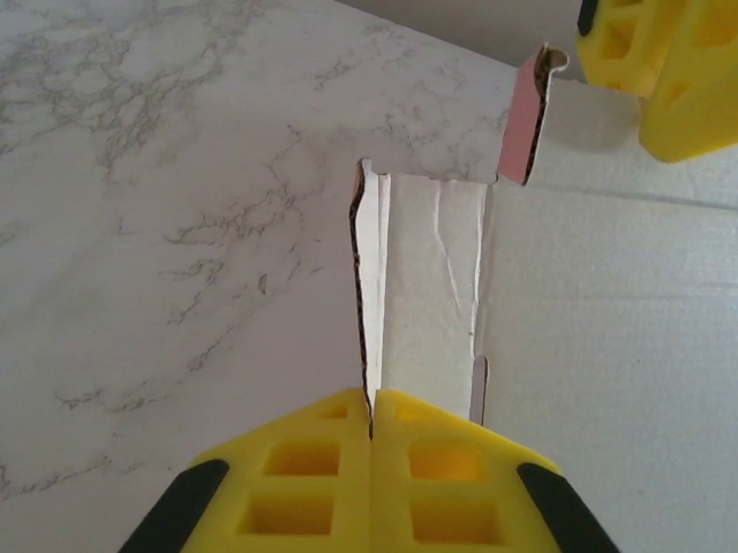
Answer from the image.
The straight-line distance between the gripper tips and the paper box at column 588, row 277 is 75 millimetres.
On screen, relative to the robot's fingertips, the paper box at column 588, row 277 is higher.
